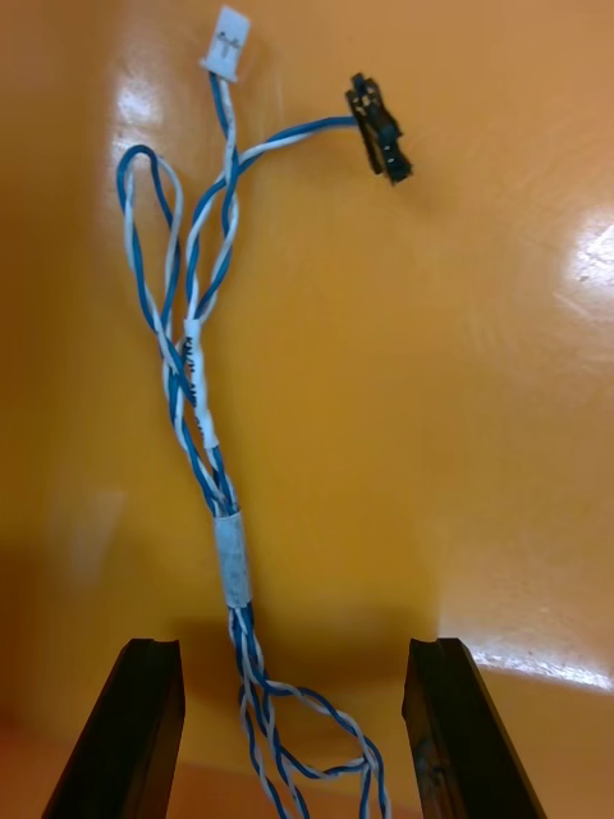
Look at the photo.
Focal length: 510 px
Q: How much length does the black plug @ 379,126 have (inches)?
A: ~0.6 in
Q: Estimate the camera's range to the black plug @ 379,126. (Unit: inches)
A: ~2.7 in
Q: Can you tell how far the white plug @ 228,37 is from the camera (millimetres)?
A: ~74 mm
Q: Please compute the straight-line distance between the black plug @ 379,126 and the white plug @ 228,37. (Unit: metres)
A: ~0.028 m
